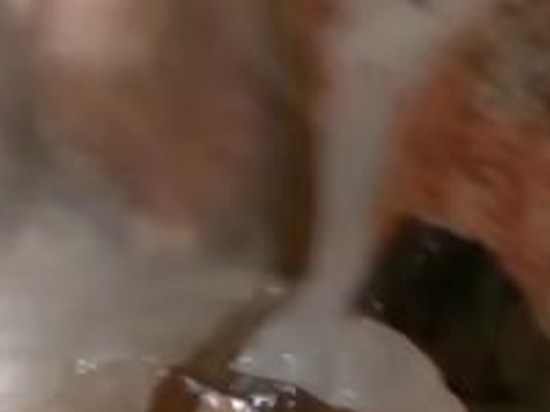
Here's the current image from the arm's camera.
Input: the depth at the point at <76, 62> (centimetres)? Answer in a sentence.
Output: Seen from the camera, the point at <76, 62> lies at a depth of 9.5 cm.
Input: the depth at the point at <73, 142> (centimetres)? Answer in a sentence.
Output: Seen from the camera, the point at <73, 142> lies at a depth of 9.7 cm.
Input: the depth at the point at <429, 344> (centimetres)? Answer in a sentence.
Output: Seen from the camera, the point at <429, 344> lies at a depth of 10.0 cm.
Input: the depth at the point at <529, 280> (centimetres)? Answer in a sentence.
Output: Seen from the camera, the point at <529, 280> lies at a depth of 9.7 cm.
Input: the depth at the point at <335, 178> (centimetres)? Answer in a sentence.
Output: Seen from the camera, the point at <335, 178> lies at a depth of 9.8 cm.
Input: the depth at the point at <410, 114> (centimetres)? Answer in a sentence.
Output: Seen from the camera, the point at <410, 114> lies at a depth of 9.5 cm.
